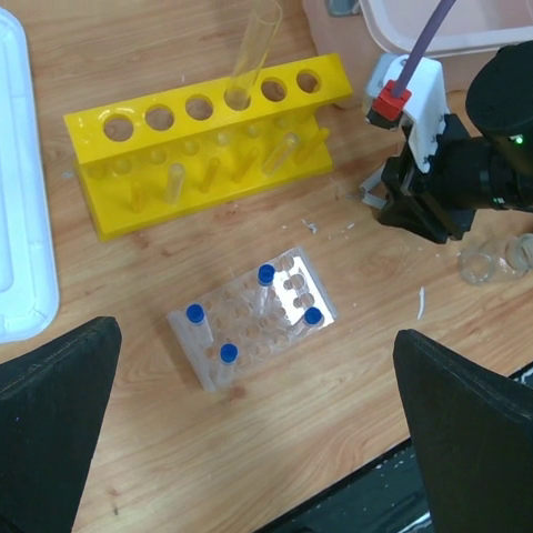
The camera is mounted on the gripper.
Question: Looking at this photo directly, which side of the picture is the yellow tube rack near (x=170, y=132) on, right or left?
Answer: left

Question: Drag the yellow tube rack near (x=170, y=132) horizontally toward the nearest side edge of the frame. Which of its sides is at the back, right or left?
Answer: right

